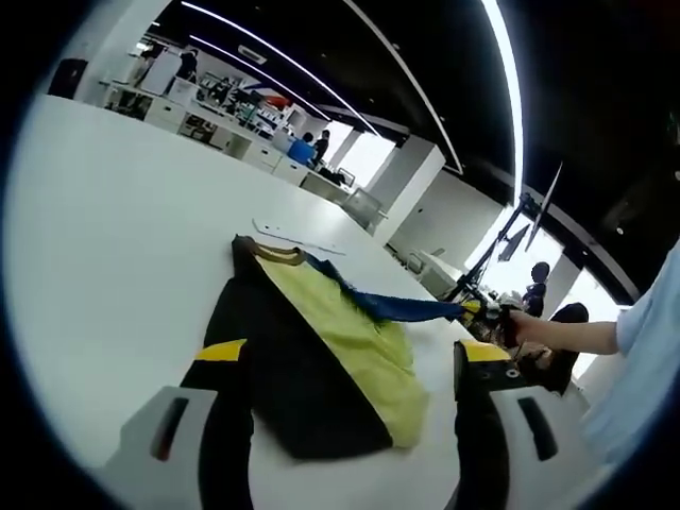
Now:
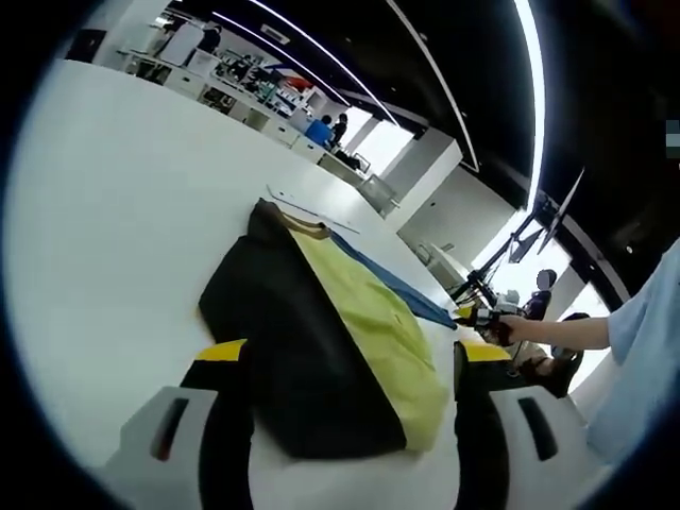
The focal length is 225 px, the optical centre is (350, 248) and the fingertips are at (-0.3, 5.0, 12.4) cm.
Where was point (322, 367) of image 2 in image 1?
[308, 381]
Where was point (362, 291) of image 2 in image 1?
[342, 311]
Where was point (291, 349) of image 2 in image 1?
[280, 368]
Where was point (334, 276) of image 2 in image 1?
[312, 299]
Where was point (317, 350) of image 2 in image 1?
[302, 367]
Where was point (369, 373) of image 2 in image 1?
[352, 383]
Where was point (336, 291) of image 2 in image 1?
[314, 313]
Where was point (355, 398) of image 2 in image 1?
[339, 405]
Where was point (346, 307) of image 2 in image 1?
[326, 328]
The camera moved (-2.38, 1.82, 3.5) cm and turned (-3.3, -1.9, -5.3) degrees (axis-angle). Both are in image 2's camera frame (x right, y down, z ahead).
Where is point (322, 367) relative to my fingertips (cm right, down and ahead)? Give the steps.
Same point in image 1: (308, 381)
Lens distortion: too large to triangulate
Depth by eye ≈ 16.7 cm
Right of the camera ≈ -2.4 cm
Down from the camera ≈ 9.8 cm
Offset = (right, down, depth) − fingertips = (-2.4, 9.8, 16.7) − (-0.3, 5.0, 12.4) = (-2.1, 4.8, 4.3) cm
Between the fingers? no
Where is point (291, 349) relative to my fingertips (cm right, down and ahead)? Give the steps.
Same point in image 1: (280, 368)
Lens distortion: too large to triangulate
Depth by eye ≈ 16.5 cm
Right of the camera ≈ -4.8 cm
Down from the camera ≈ 8.2 cm
Offset = (right, down, depth) − fingertips = (-4.8, 8.2, 16.5) − (-0.3, 5.0, 12.4) = (-4.5, 3.2, 4.1) cm
Between the fingers? no
